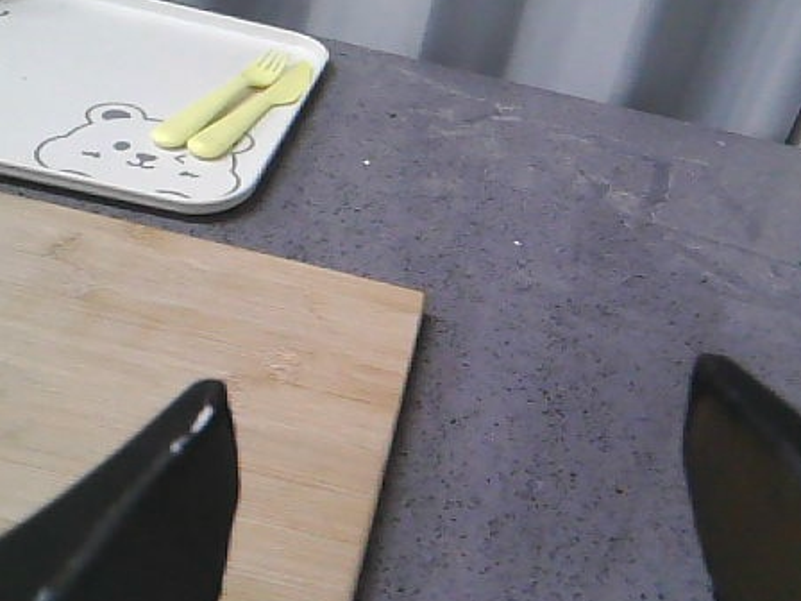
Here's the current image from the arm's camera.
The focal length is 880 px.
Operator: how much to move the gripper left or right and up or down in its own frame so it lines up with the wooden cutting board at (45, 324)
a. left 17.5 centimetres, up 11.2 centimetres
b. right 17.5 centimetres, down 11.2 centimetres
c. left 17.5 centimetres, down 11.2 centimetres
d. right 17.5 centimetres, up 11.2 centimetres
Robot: c
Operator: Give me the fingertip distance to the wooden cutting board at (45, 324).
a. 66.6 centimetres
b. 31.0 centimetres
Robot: b
